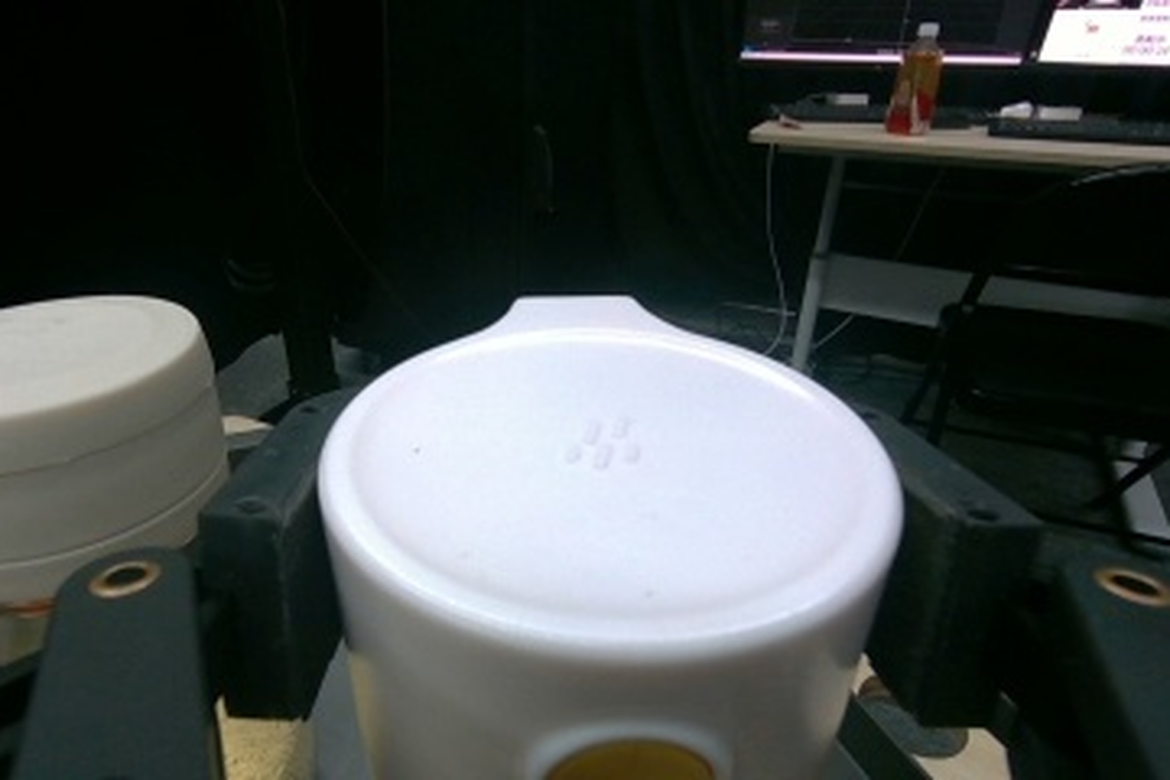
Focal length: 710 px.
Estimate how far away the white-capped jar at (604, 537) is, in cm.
6.5
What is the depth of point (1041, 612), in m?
0.07
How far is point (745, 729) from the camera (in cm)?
5.8
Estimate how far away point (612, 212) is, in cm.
221.3
